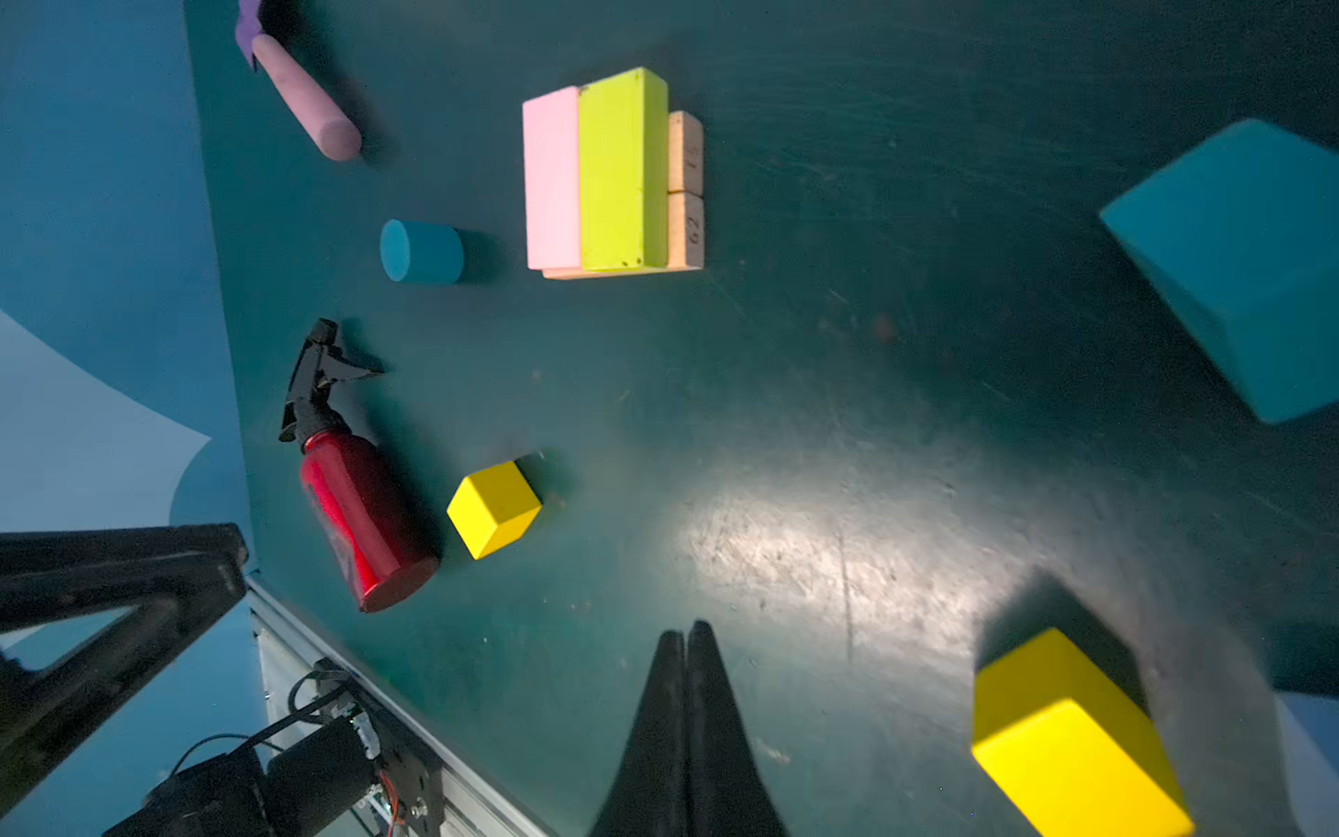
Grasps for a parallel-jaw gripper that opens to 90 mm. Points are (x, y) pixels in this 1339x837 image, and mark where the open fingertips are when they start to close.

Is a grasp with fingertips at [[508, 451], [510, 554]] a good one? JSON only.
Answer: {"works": true}

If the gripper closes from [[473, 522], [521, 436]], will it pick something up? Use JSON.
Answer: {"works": true}

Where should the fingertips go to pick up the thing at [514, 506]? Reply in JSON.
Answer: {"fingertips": [[485, 463], [535, 545]]}

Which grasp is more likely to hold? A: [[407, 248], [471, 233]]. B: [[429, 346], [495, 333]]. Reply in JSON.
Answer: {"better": "A", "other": "misses"}

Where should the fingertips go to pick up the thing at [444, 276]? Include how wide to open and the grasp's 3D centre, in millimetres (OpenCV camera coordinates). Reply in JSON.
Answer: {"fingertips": [[438, 205], [439, 304]], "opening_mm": 51, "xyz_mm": [-133, -67, 264]}

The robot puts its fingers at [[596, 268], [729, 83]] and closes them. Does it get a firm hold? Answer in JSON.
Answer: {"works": false, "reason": "finger_hits_object"}

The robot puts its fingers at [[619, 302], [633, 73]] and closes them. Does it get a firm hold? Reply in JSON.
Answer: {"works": true}

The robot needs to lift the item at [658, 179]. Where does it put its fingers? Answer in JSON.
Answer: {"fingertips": [[626, 311], [640, 61]]}

